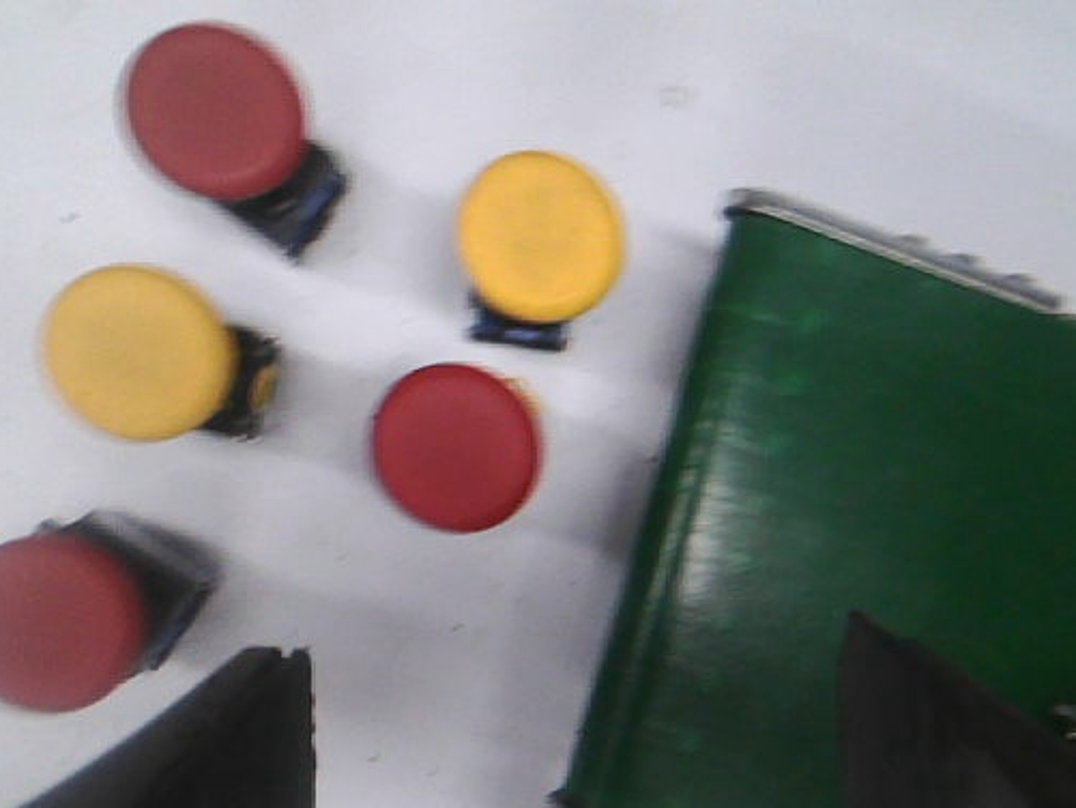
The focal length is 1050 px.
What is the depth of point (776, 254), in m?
0.24
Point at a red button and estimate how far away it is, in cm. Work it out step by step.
Pixel: (213, 102)
Edge pixels: (127, 111), (303, 111)
Size in pixels = 303 - 127 = 176 px
Physical size ≈ 3.6 cm
Depth = focal length × physical size / size in pixels = 1050 × 3.6 / 176 = 21.5 cm
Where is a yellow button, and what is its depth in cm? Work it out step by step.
Pixel: (542, 241)
Edge pixels: (541, 153), (541, 321)
Size in pixels = 321 - 153 = 168 px
Physical size ≈ 3.7 cm
Depth = focal length × physical size / size in pixels = 1050 × 3.7 / 168 = 23.1 cm
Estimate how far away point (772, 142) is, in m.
0.31
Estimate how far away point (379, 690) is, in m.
0.30
